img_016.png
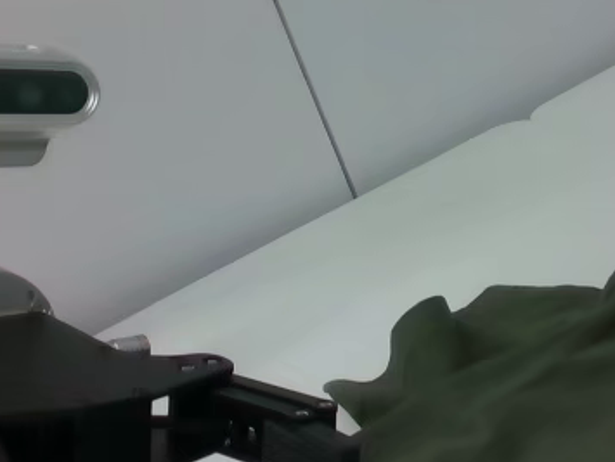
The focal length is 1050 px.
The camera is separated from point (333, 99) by 34.5 inches.
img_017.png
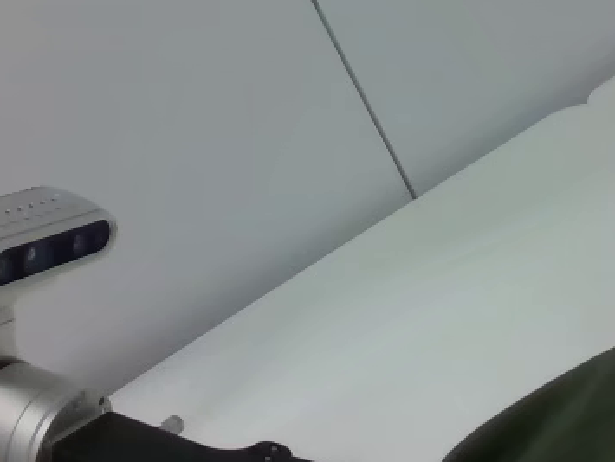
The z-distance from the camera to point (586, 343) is 21.9 inches.
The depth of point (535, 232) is 27.5 inches.
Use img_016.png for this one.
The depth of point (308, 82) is 34.1 inches.
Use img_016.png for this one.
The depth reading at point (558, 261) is 24.8 inches.
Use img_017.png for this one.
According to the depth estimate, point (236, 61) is 32.2 inches from the camera.
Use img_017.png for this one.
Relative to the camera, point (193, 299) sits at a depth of 33.9 inches.
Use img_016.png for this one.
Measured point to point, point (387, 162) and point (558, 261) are 11.8 inches apart.
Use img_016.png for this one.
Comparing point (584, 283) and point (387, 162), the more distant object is point (387, 162).
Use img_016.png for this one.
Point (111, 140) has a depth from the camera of 32.6 inches.
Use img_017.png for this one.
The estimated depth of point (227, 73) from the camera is 32.2 inches.
